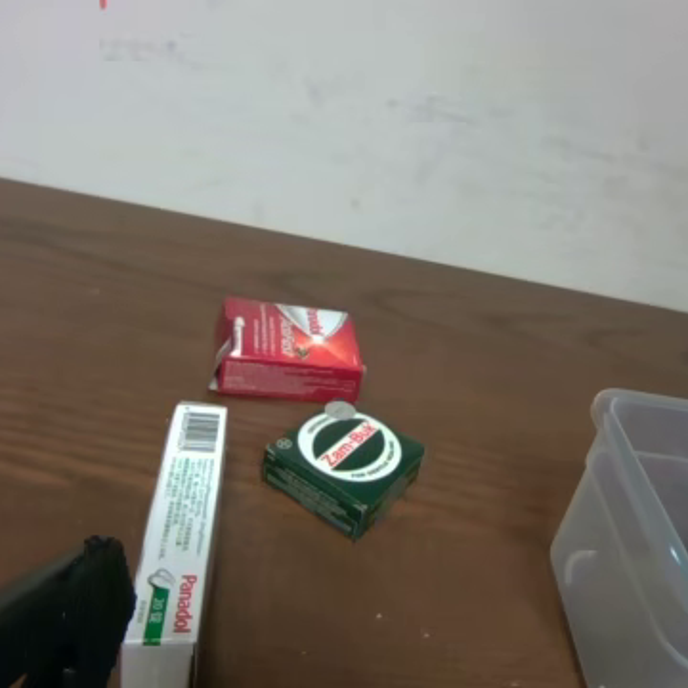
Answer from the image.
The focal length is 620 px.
Question: Swinging the camera right or left: which one points it more at the white Panadol box at pixel [169, 583]?
A: right
B: left
Answer: B

Question: Hooking the white Panadol box at pixel [169, 583] and towing it leftward across the picture would take it which way, away from the centre or toward the centre?
A: toward the centre
B: away from the centre
Answer: B

